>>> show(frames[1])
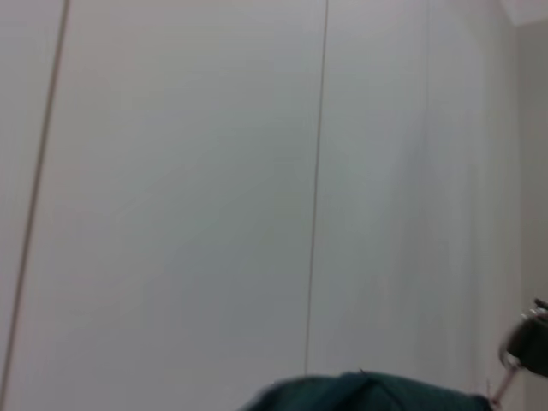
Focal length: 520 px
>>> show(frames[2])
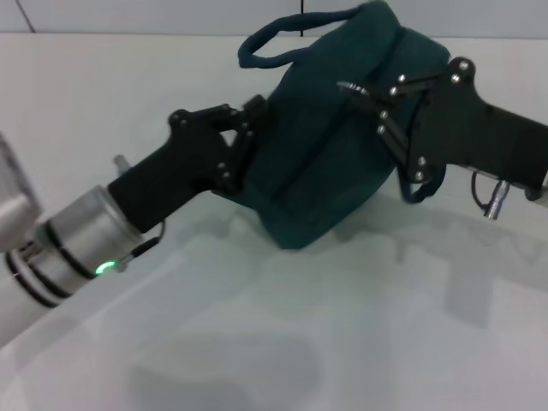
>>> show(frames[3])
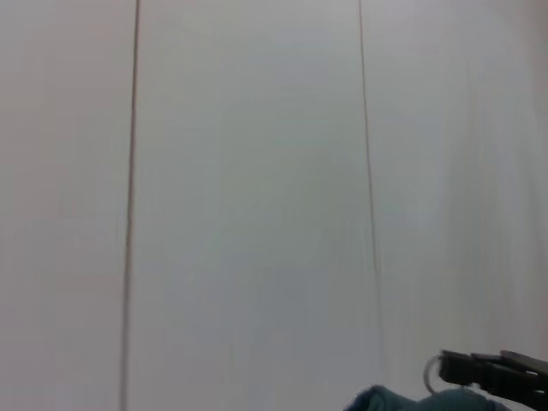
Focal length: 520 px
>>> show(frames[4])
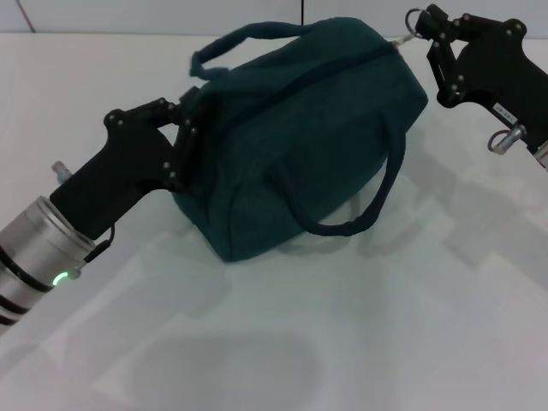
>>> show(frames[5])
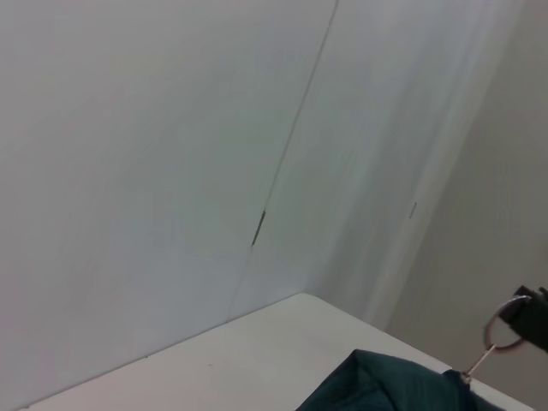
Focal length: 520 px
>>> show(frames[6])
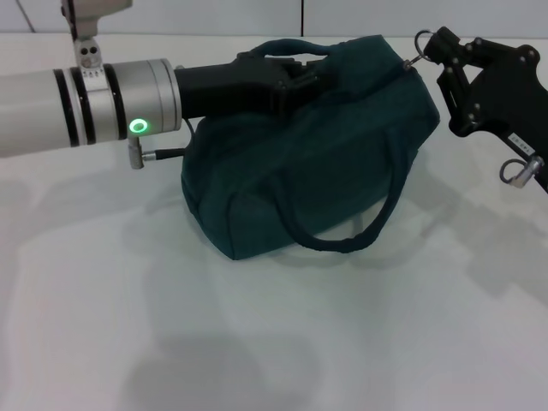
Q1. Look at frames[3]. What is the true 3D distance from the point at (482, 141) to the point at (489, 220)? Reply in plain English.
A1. Straight-line distance, the point at (482, 141) to the point at (489, 220): 0.165 m.

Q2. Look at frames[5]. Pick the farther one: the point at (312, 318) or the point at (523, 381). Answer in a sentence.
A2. Of the pair the point at (312, 318) and the point at (523, 381), the one farther out is the point at (523, 381).

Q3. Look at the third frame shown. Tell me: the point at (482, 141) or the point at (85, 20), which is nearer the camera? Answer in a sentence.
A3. Between the point at (85, 20) and the point at (482, 141), the nearer to the camera turns out to be the point at (85, 20).

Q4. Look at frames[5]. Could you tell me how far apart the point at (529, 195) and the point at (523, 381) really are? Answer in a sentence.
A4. Going straight from the point at (529, 195) to the point at (523, 381) covers 0.521 m.

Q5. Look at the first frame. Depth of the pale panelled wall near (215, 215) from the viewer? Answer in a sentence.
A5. The distance between the camera and the pale panelled wall near (215, 215) comes out to 0.541 m.

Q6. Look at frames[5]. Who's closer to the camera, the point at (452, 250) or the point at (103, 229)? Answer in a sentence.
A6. Between the point at (452, 250) and the point at (103, 229), the one more in the foreground is the point at (103, 229).

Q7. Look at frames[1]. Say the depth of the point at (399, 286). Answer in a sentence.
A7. Relative to the camera, the point at (399, 286) sits at a depth of 0.871 m.

